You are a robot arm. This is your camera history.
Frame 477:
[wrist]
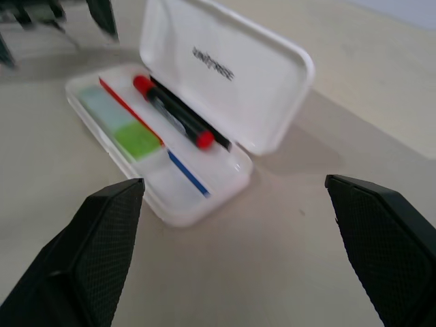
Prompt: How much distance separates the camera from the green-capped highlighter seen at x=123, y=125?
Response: 256 millimeters.

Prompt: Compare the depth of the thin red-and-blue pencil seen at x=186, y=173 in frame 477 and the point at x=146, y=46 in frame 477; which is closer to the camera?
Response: The thin red-and-blue pencil seen at x=186, y=173 in frame 477.

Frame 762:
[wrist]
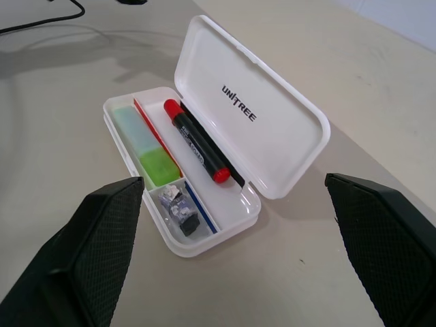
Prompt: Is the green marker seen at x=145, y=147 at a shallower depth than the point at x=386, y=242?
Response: Nope.

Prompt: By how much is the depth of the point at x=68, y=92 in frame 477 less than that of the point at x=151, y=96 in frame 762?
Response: 51 millimeters.

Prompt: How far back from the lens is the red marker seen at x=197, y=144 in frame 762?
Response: 278 millimeters.

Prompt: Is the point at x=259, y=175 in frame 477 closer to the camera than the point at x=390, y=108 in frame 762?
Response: Yep.

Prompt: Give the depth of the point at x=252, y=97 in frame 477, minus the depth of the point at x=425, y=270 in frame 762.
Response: 179 millimeters.

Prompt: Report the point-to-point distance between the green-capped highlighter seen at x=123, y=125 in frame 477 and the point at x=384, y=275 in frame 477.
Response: 237 millimeters.

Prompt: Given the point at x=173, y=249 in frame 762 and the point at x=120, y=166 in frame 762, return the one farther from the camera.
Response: The point at x=120, y=166 in frame 762.

